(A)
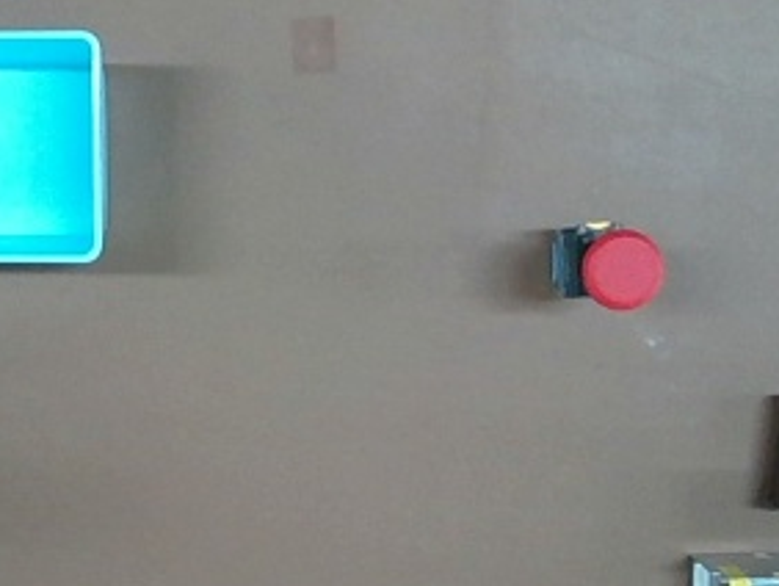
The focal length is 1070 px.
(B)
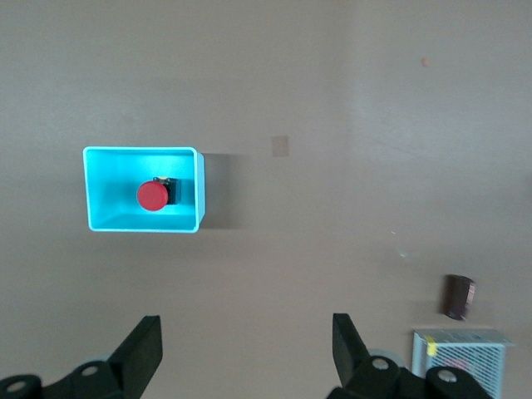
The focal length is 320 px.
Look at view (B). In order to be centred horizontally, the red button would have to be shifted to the right.
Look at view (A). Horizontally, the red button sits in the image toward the right.
